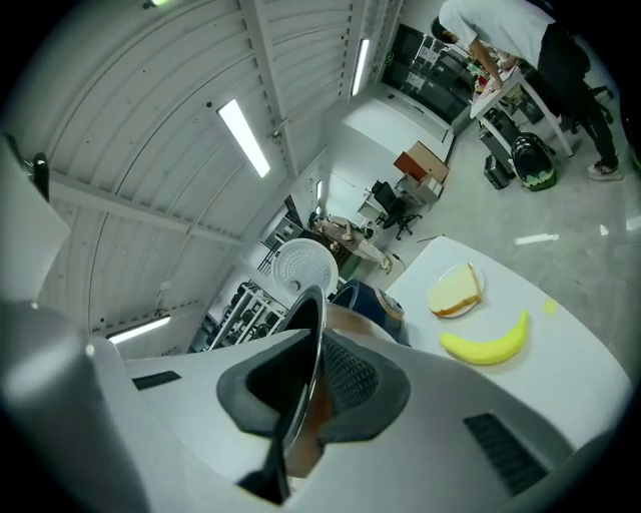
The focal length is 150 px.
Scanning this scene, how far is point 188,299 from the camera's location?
2.74 meters

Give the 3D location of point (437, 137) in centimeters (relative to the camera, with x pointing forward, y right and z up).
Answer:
(244.6, 278.1, 270.3)

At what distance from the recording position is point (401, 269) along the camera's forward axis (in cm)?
208.0

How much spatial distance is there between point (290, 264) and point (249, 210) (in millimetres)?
2937

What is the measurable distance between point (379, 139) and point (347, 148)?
85.4 cm

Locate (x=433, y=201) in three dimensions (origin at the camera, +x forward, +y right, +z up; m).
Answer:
(2.239, 2.061, 0.928)

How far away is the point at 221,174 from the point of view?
179.7 cm

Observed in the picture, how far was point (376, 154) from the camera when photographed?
2749mm

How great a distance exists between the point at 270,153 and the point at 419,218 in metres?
2.92

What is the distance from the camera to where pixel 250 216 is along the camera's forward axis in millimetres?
3197

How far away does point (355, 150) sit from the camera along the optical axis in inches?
118.40

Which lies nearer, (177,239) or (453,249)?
(453,249)

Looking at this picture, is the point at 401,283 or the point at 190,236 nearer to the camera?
the point at 401,283

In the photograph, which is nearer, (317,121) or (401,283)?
(401,283)

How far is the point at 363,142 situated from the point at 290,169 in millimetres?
1659

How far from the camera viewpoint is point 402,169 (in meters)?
2.57

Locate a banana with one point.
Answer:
(489, 344)

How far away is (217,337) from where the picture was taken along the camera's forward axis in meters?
2.73
